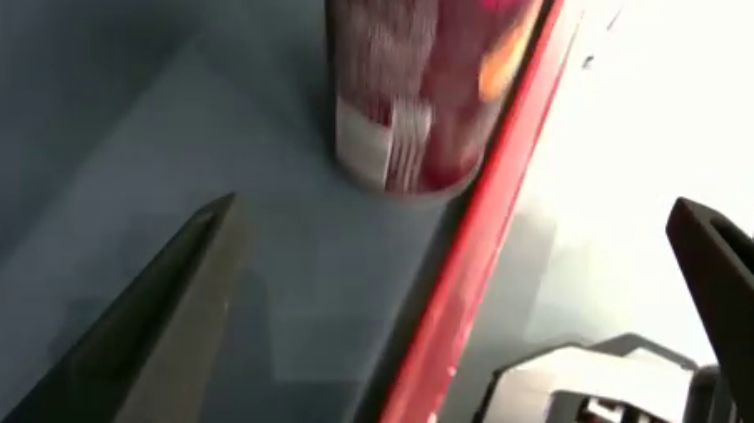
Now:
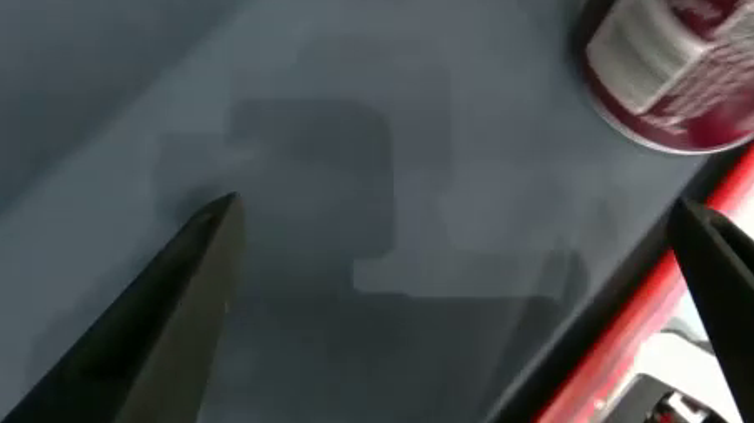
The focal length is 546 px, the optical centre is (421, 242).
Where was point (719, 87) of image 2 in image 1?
[416, 146]
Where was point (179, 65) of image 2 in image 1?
[27, 241]
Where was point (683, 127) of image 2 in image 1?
[415, 181]
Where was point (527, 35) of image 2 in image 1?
[297, 148]
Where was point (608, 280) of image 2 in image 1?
[399, 300]
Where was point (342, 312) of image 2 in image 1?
[207, 387]
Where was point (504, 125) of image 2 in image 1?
[296, 214]
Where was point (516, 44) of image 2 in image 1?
[290, 155]
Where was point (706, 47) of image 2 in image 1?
[393, 131]
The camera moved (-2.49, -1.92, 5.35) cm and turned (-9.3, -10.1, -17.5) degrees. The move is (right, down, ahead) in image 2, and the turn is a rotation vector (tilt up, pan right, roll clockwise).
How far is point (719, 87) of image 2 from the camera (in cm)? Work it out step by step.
In image 1: (416, 146)
Lens distortion: small
With the camera's turn undone = (416, 146) rotated by (9.3, 10.1, 17.5) degrees = (559, 68)
Disparity in x = 559 - 719 = -160 px
Pixels from centre = 559 - 421 = 138 px
Depth = (focal length * move right - pixels from centre * move ahead) / disparity = (546 * (-2.49) - 138 * 5.35) / (-160) = (-1359.54 - 738.3) / (-160) = -2097.84 / (-160) = 13.1 cm
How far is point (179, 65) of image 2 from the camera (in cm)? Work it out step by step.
In image 1: (27, 241)
Lens distortion: small
With the camera's turn undone = (27, 241) rotated by (9.3, 10.1, 17.5) degrees = (178, 60)
Disparity in y = 60 - 65 = -5 px, too small to triangulate
Depth by eye ~ 15.7 cm
